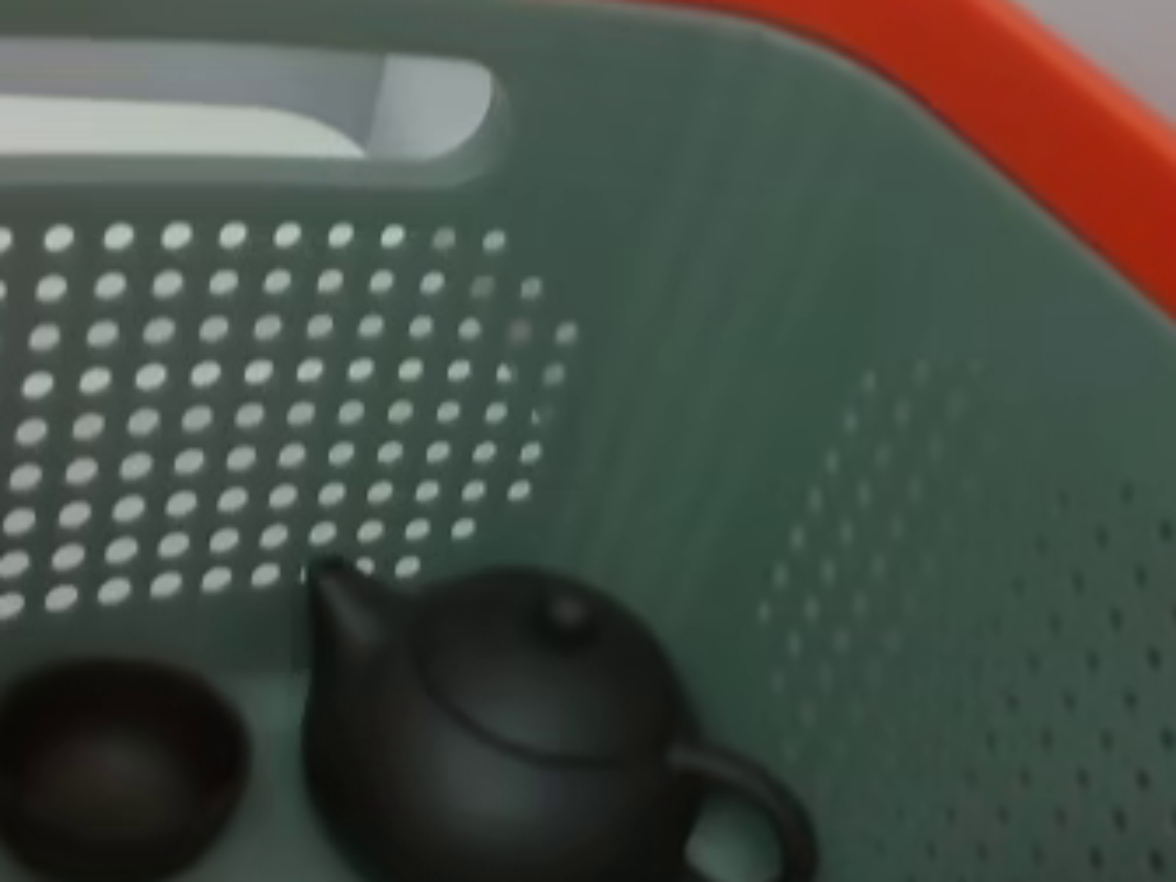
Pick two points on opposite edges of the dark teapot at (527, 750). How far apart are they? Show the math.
Real span ≈ 8.0 cm
Edge pixels: (305, 743), (722, 757)
Span in pixels = √((722 - 305)² + (757 - 743)²) = 417 px
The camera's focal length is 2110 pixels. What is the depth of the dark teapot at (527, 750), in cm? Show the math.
Distance from the camera = focal length × real span / span in pixels = 2110 × 8.0 / 417 = 40.5 cm
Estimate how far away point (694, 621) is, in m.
0.446
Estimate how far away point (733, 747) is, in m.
0.447
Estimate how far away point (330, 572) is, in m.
0.418
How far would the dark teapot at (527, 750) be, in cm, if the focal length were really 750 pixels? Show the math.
Distance from the camera = focal length × real span / span in pixels = 750 × 8.0 / 417 = 14.4 cm
